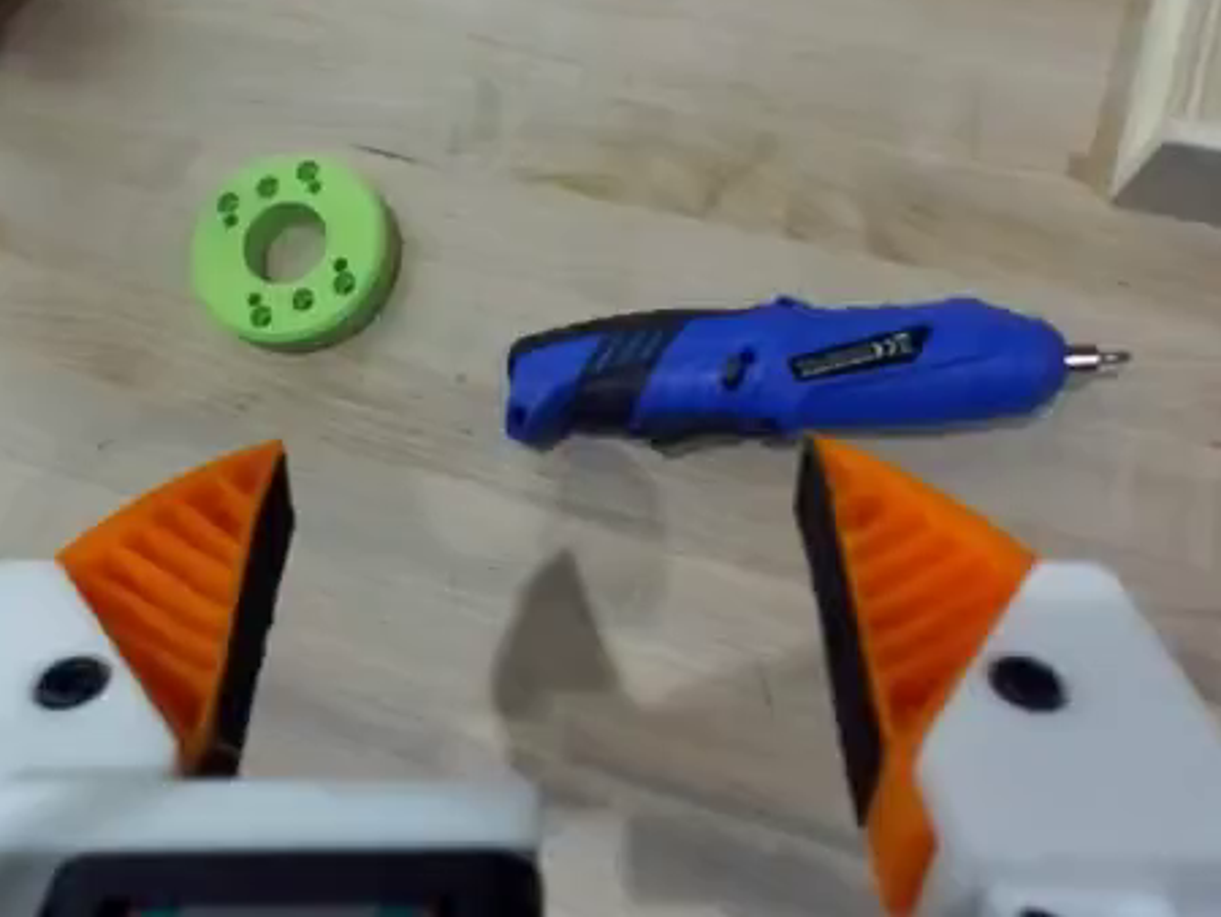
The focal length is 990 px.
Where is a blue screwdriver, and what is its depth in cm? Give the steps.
Pixel: (785, 370)
Edges: (511, 388), (1093, 346)
Size in pixels = √((1093 − 511)² + (388 − 346)²) = 584 px
Physical size ≈ 21.6 cm
Distance = focal length × physical size / size in pixels = 990 × 21.6 / 584 = 36.6 cm
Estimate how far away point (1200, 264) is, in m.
0.384
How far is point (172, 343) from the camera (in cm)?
45.0
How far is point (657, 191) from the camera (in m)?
0.429
